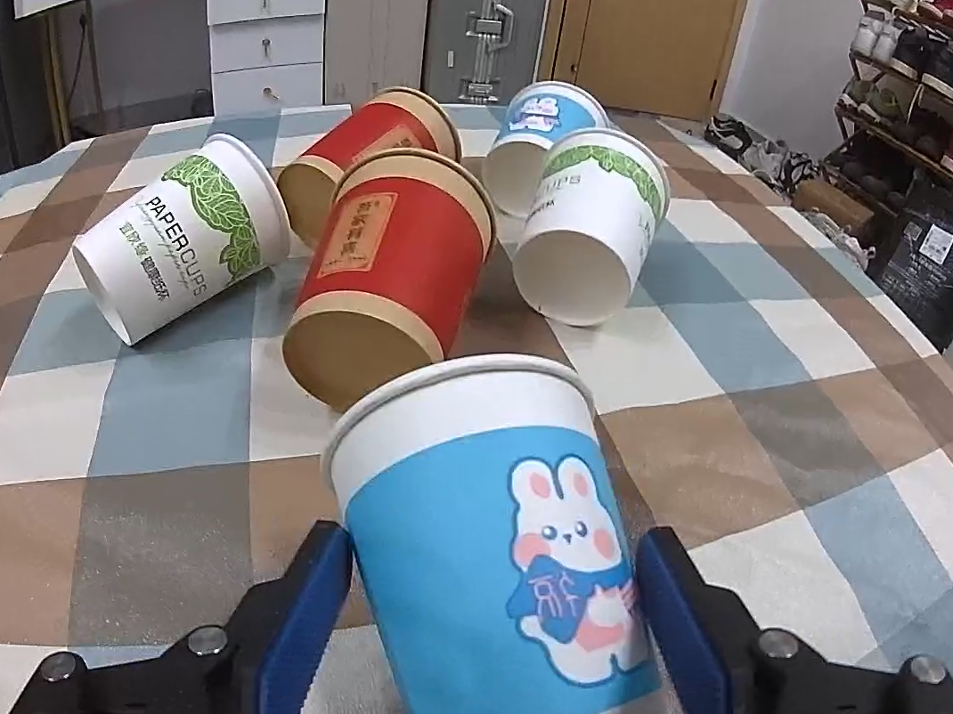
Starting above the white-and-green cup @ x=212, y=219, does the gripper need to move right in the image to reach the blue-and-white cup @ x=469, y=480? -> yes
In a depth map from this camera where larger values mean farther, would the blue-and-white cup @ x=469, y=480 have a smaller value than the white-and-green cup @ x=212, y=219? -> yes
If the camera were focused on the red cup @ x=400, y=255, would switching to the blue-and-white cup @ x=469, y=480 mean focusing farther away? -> no
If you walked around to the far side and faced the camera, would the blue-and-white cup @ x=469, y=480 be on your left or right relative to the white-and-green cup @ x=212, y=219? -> left
